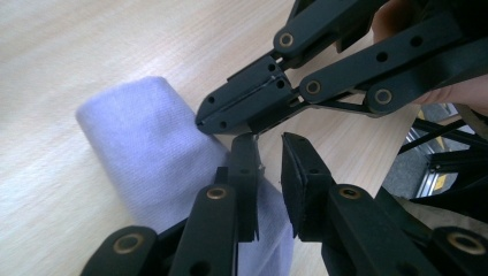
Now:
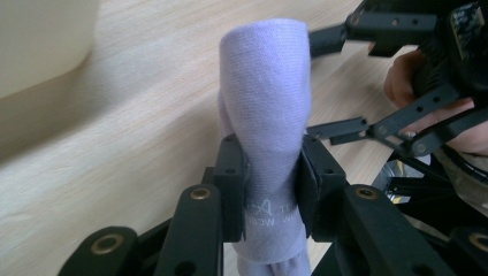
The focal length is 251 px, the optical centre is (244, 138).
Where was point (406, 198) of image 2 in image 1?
[453, 175]
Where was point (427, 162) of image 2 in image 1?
[471, 131]
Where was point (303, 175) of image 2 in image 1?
on the gripper
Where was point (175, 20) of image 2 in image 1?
[14, 40]
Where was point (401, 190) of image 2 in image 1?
[444, 167]
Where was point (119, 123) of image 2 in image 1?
out of view
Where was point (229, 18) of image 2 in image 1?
[110, 22]
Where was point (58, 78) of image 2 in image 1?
out of view
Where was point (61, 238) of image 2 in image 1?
out of view
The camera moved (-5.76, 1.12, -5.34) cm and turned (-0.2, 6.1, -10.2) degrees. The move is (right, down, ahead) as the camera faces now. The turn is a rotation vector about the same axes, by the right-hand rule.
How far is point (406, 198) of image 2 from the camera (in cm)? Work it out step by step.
In image 1: (453, 175)
Lens distortion: small
With the camera's turn undone = (453, 175) rotated by (0.2, -6.1, 10.2) degrees = (403, 203)
Disparity in y = 203 - 198 = 5 px, too small to triangulate
Depth by eye: about 142.1 cm
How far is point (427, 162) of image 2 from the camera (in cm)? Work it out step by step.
In image 1: (471, 131)
Lens distortion: small
With the camera's turn undone = (471, 131) rotated by (0.2, -6.1, 10.2) degrees = (425, 165)
Disparity in y = 165 - 162 = 3 px, too small to triangulate
Depth by eye: about 132.4 cm
